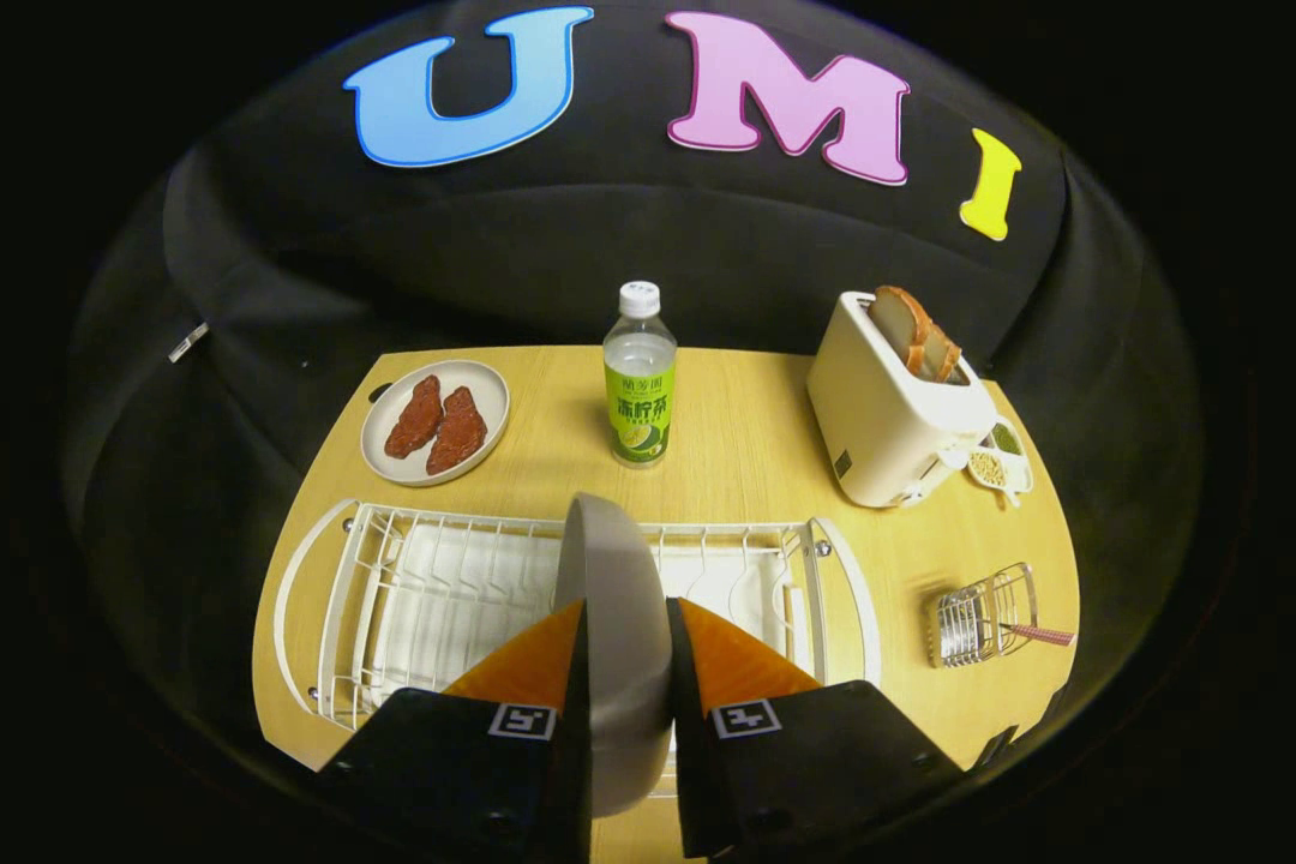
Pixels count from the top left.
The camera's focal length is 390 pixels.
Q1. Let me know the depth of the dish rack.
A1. 30.7 cm

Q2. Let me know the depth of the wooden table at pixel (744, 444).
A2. 44.1 cm

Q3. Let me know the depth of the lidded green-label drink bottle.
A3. 30.6 cm

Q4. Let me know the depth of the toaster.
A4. 28.7 cm

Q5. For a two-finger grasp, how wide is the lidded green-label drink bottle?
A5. 5.6 cm

